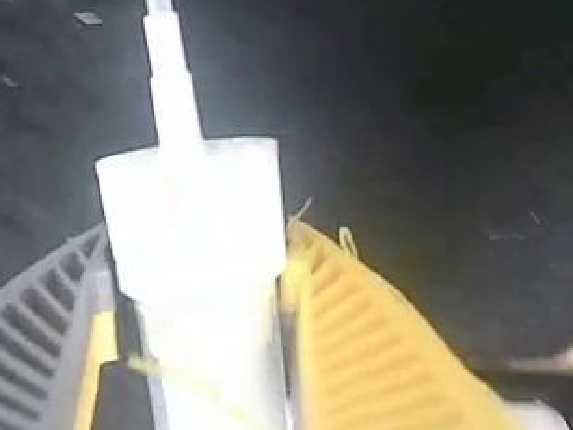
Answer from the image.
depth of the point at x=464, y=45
around 162mm
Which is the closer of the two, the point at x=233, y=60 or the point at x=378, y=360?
the point at x=378, y=360
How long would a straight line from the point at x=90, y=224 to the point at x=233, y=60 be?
around 48mm
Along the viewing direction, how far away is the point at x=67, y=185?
around 171mm
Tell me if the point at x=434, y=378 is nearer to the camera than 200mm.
yes
